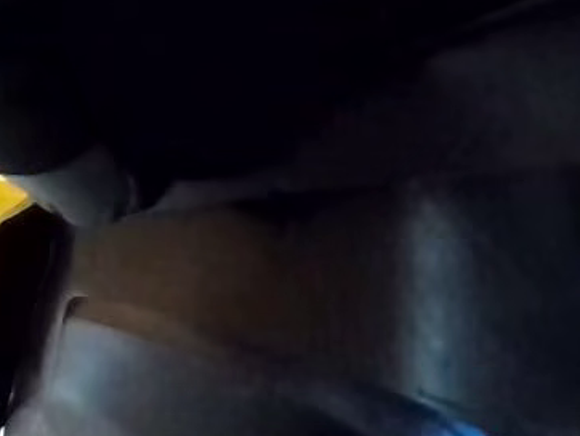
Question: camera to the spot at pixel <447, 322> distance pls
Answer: I'd say 9.2 centimetres.

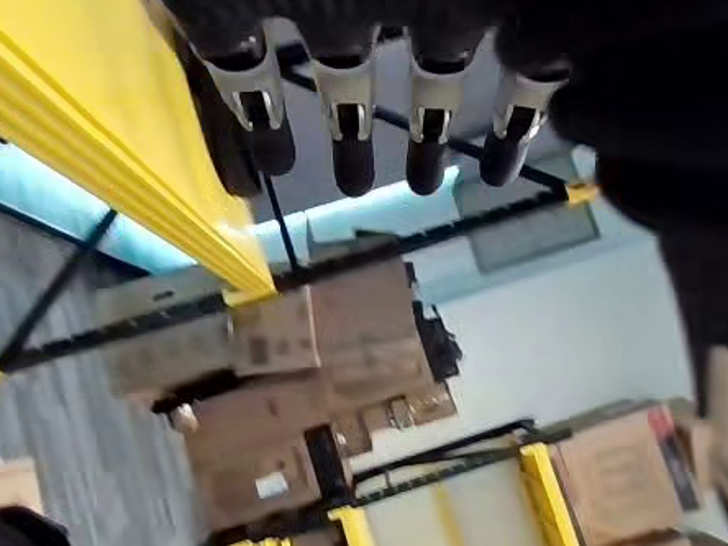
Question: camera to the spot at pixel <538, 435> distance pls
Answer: I'd say 185.9 centimetres.

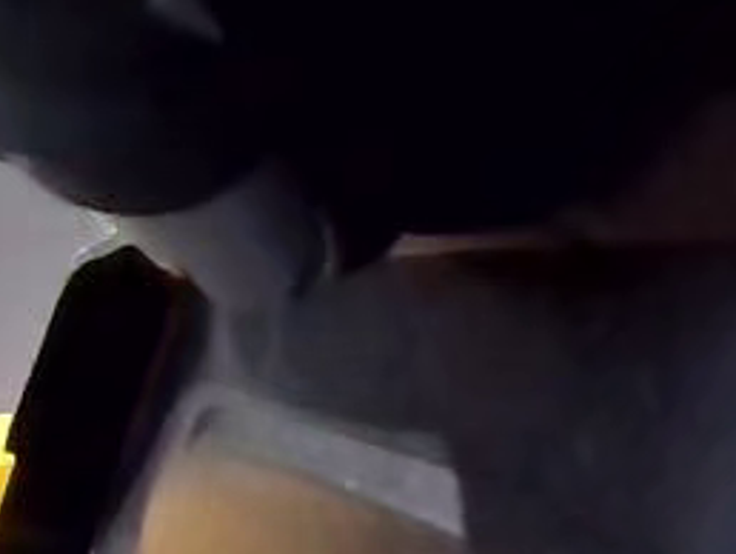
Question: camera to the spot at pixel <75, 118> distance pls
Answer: I'd say 9.0 centimetres.

